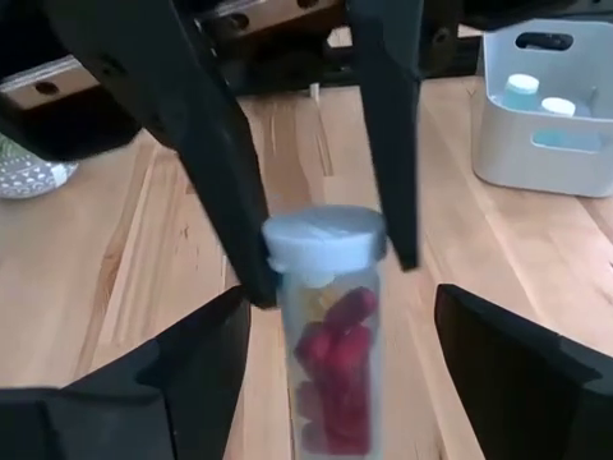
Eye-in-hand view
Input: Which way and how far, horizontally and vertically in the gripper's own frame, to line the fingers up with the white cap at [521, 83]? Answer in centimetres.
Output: right: 18.6, up: 4.9
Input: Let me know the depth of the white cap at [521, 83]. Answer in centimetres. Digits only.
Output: 38.6
